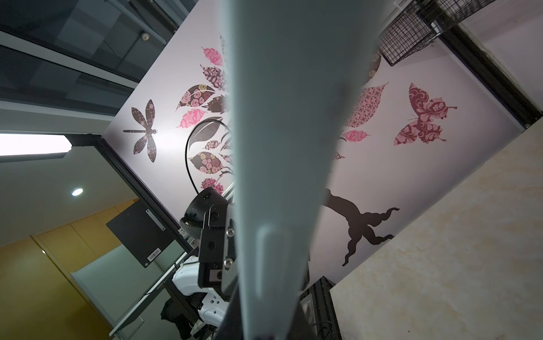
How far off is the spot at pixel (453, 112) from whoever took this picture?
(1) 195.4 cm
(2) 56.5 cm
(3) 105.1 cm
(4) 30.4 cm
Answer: 2
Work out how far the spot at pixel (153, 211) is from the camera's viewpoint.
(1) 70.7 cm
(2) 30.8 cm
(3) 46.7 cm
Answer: 1
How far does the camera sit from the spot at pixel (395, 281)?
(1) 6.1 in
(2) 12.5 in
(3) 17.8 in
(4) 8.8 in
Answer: 3
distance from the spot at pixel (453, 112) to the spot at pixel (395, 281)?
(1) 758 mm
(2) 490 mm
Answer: 2
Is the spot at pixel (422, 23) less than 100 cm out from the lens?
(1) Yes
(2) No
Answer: 1
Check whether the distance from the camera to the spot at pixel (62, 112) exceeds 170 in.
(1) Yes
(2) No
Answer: 2
